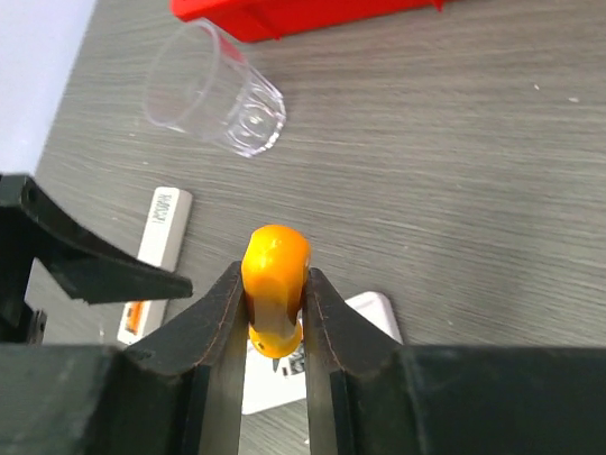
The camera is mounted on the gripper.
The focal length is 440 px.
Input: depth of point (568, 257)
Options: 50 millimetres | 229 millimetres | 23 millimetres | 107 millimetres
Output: 229 millimetres
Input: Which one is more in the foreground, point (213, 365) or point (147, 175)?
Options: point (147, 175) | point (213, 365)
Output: point (213, 365)
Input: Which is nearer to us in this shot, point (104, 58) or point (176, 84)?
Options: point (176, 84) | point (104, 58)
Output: point (176, 84)
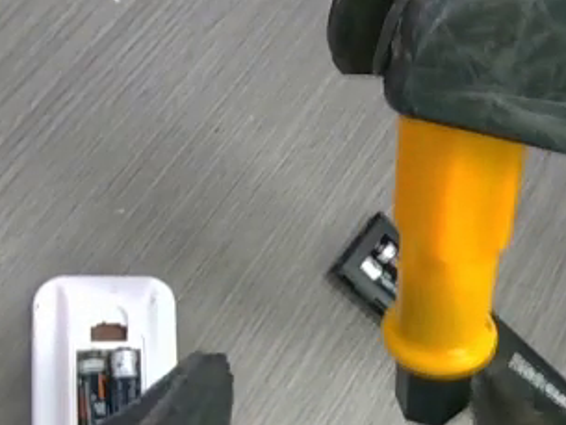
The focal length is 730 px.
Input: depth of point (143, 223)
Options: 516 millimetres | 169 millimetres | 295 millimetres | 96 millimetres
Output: 295 millimetres
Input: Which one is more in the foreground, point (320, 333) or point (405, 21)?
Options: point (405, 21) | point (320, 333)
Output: point (405, 21)
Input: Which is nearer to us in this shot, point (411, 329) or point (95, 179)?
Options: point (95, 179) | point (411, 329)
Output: point (411, 329)
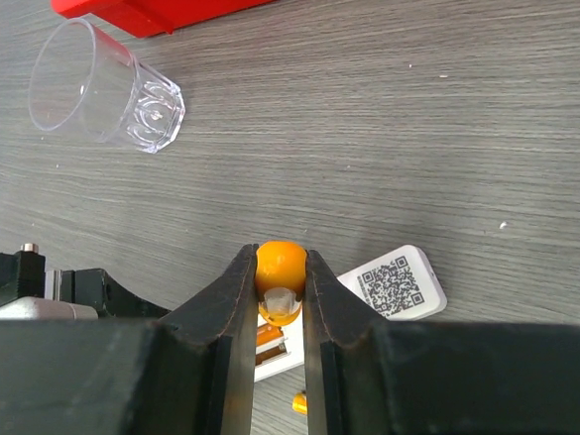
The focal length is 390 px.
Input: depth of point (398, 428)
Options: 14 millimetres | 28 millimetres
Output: 28 millimetres
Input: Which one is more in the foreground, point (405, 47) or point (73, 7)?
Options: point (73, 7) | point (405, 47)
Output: point (405, 47)
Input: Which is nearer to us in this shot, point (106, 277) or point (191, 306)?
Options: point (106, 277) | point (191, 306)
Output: point (191, 306)
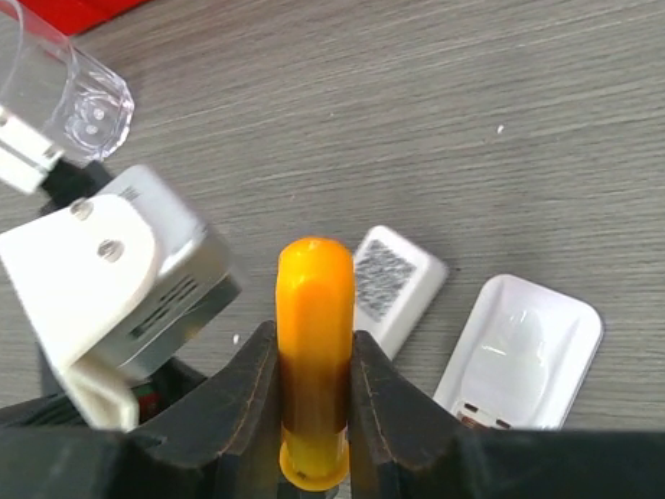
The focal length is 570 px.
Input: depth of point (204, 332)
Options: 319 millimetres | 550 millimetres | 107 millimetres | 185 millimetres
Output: 319 millimetres
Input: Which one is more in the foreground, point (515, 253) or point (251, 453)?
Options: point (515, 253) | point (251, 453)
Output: point (251, 453)
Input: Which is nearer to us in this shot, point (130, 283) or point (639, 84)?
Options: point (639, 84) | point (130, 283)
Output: point (130, 283)
